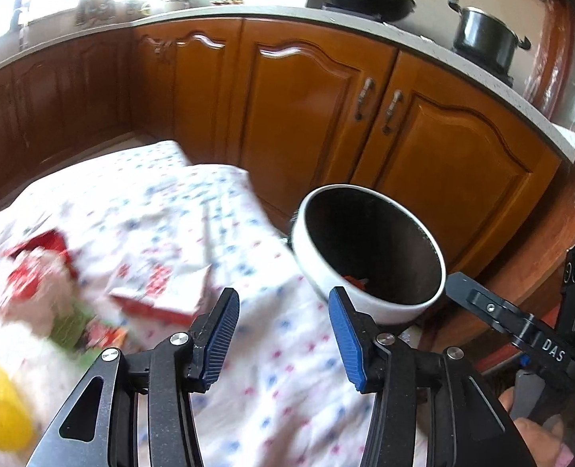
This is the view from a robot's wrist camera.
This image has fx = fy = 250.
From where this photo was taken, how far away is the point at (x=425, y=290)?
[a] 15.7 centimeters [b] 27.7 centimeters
[b]

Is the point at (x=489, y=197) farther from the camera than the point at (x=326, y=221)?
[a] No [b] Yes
[b]

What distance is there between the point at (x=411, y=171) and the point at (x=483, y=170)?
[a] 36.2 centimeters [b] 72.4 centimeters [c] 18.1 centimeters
[c]

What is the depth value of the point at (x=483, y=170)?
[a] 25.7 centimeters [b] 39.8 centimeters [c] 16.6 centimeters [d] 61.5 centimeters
[b]

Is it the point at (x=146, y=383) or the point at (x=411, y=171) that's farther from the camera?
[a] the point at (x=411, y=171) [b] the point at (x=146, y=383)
[a]

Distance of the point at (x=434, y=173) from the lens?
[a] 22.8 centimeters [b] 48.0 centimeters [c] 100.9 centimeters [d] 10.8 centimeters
[b]

